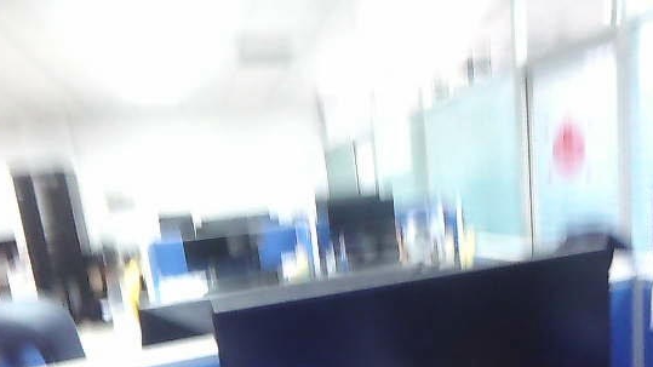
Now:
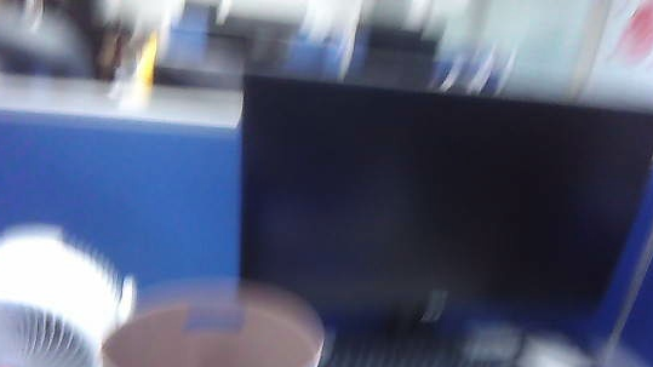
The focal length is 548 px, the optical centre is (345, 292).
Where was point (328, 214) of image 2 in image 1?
out of view
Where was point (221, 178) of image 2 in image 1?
out of view
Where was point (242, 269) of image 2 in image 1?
out of view
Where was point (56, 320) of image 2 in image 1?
out of view
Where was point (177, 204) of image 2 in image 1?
out of view
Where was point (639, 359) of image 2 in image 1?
out of view
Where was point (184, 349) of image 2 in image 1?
out of view
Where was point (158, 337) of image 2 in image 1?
out of view
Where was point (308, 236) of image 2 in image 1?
out of view
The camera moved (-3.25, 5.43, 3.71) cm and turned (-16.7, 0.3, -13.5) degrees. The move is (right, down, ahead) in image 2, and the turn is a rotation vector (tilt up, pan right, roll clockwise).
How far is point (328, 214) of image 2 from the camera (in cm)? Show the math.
Same point in image 1: out of view, so can't triangulate
Estimated depth ≈ 75.1 cm
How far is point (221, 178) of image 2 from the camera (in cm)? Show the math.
Same point in image 1: out of view, so can't triangulate
Estimated depth ≈ 84.1 cm
